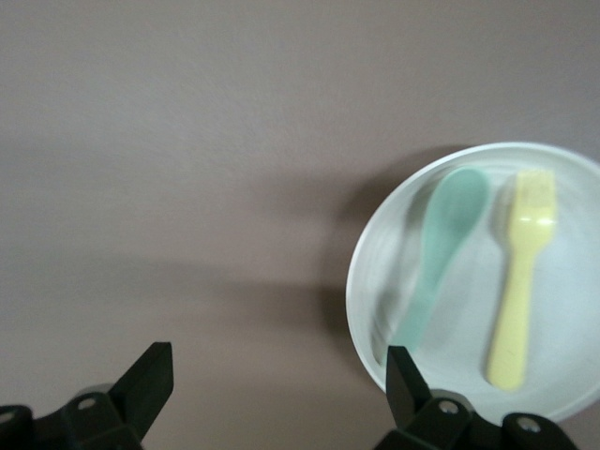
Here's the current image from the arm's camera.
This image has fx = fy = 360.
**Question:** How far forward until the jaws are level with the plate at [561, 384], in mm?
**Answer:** about 96 mm

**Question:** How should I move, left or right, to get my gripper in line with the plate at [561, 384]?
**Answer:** right

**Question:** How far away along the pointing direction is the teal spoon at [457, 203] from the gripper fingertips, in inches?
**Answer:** about 3.2 in

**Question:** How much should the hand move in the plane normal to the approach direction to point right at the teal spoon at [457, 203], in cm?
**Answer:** 11.2 cm right, 7.2 cm up

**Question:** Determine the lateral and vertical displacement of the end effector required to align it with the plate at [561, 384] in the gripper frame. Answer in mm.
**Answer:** 200 mm right, 61 mm down

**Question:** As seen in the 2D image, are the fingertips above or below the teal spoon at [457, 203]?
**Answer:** below

